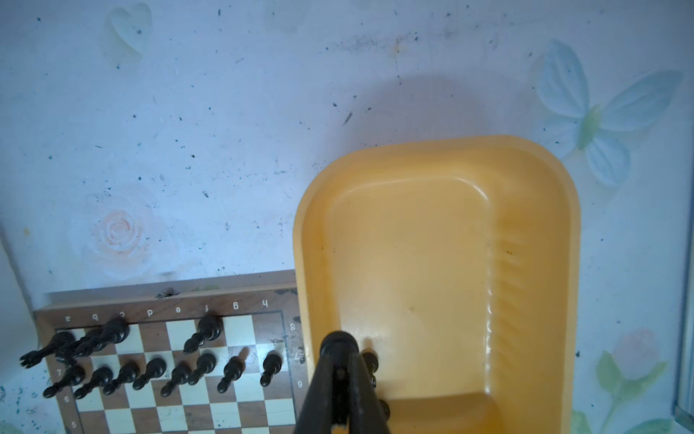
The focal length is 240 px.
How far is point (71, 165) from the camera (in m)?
0.209
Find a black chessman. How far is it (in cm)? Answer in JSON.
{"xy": [102, 375], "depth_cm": 21.5}
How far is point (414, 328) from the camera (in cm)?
21.4
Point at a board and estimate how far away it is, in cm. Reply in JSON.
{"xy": [261, 320], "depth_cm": 20.6}
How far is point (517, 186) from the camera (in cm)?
16.3
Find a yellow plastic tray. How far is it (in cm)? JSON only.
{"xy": [437, 231], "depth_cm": 20.0}
